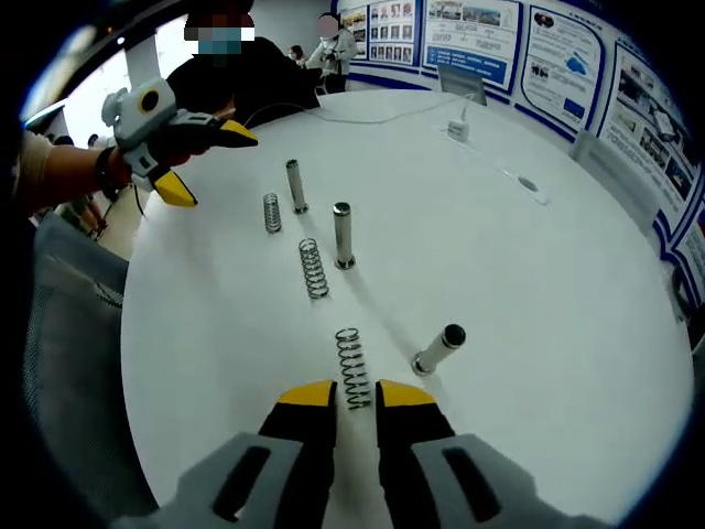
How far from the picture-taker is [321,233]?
0.21m

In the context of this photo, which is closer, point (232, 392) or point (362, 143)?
point (232, 392)

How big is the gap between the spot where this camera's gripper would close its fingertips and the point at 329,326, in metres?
0.05

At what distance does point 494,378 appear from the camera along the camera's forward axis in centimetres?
13.2

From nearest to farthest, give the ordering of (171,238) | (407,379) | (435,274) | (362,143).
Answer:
(407,379), (435,274), (171,238), (362,143)

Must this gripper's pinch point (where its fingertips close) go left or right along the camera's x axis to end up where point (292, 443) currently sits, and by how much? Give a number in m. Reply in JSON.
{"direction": "left", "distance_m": 0.025}

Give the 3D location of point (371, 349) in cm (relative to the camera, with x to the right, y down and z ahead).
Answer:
(1.0, 5.2, 14.9)

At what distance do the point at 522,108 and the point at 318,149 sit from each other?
2132 millimetres

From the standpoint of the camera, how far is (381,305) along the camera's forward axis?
6.63 inches

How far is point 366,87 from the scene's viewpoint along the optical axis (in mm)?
2908

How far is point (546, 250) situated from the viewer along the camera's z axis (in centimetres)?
20.5

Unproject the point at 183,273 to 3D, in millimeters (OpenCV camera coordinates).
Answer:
(-172, 2, 184)

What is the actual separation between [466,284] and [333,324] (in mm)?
113

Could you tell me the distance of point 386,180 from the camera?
0.876 feet

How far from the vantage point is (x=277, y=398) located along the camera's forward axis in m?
0.13

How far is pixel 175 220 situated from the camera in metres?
0.23

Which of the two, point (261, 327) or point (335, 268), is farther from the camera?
point (335, 268)

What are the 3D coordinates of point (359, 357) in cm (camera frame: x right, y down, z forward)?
(0.2, 5.6, 14.6)

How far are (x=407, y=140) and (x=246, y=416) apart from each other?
1.401ft

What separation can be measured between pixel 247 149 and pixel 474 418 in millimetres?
485

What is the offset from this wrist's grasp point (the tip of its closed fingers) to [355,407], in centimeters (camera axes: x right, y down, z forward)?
(-0.5, 2.1, 0.1)

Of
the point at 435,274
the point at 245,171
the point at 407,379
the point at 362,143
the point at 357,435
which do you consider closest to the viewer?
the point at 357,435

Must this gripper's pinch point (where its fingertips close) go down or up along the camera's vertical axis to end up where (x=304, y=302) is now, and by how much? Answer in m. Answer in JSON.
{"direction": "up", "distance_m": 0.039}

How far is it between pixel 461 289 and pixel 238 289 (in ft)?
0.60

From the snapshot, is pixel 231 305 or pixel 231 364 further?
pixel 231 305

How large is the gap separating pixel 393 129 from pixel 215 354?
0.45 meters

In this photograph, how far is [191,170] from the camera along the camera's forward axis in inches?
12.81
